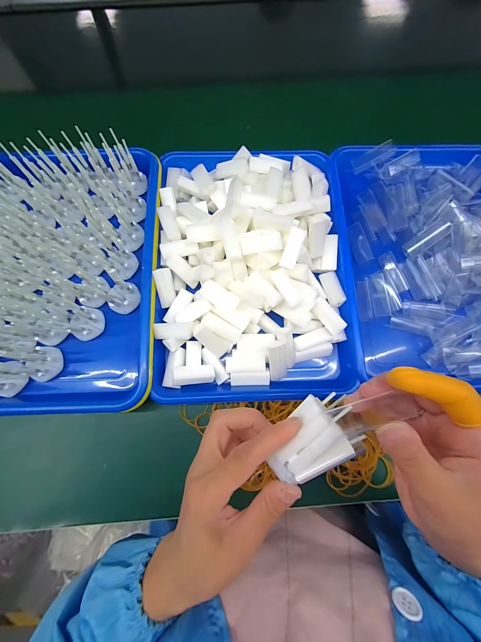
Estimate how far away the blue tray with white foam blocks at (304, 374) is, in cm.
32.7
